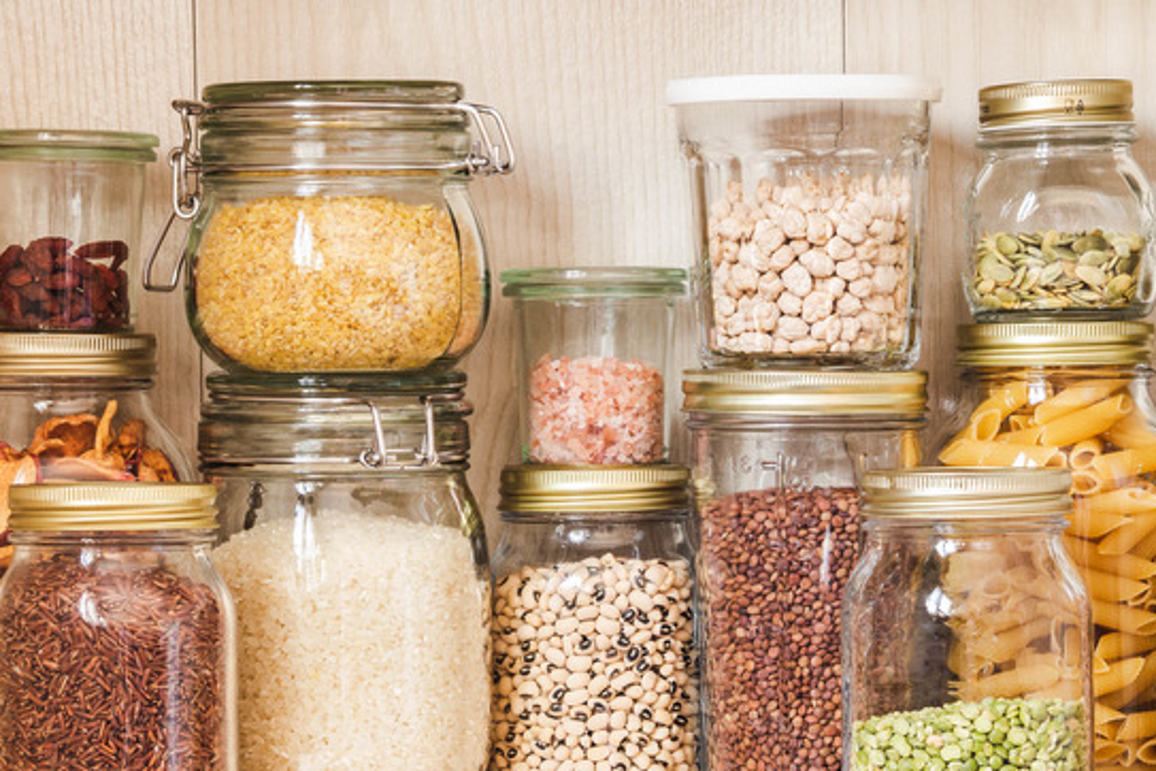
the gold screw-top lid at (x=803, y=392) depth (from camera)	1.067m.
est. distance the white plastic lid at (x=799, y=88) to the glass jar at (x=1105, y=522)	0.186m.
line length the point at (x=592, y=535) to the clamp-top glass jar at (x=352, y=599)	0.101m.
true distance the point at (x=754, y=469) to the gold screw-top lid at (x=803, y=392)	0.034m.
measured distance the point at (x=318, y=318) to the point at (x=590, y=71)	0.189m.
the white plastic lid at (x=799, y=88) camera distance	1.081m.
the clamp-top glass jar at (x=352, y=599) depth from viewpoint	1.047m.
